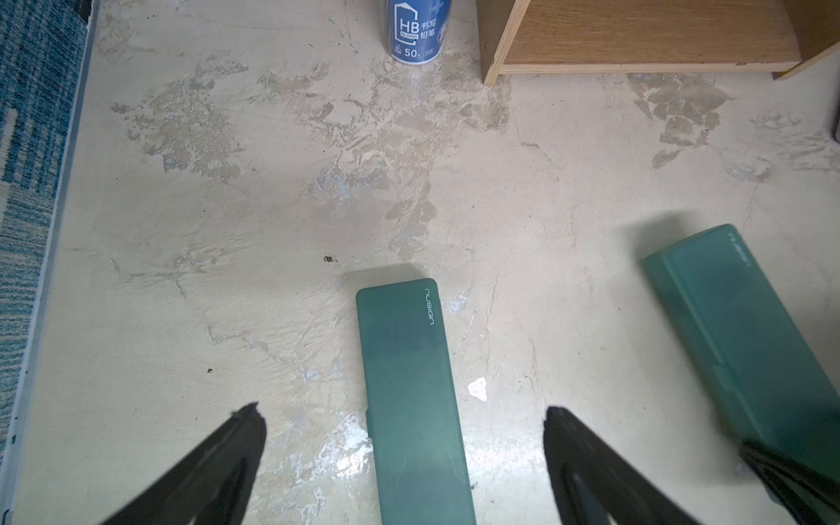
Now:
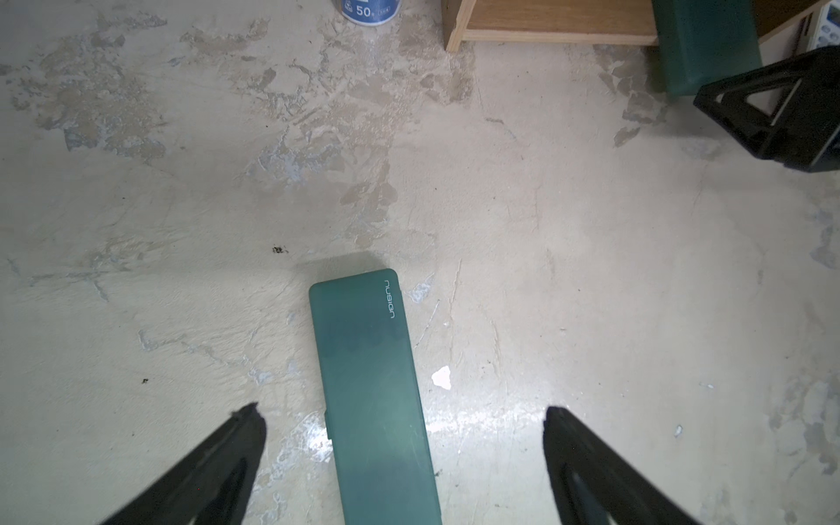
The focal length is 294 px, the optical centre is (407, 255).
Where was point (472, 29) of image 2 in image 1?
[508, 64]
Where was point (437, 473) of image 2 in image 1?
[473, 485]
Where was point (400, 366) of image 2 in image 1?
[438, 372]
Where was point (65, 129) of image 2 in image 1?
[164, 154]
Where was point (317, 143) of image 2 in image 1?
[366, 166]
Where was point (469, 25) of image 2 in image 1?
[505, 61]
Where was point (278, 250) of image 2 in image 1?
[329, 259]
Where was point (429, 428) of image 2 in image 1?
[465, 438]
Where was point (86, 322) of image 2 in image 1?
[166, 316]
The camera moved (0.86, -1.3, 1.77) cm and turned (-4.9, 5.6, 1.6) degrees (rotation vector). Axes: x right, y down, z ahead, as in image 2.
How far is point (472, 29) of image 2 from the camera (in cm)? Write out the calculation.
Match in image 1: (508, 64)
Lens distortion: small, but non-square pixels can throw off triangulation
Estimated depth: about 25.4 cm
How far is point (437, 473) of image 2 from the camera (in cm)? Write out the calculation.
Match in image 1: (473, 485)
Lens distortion: small, but non-square pixels can throw off triangulation
Estimated depth: about 24.0 cm
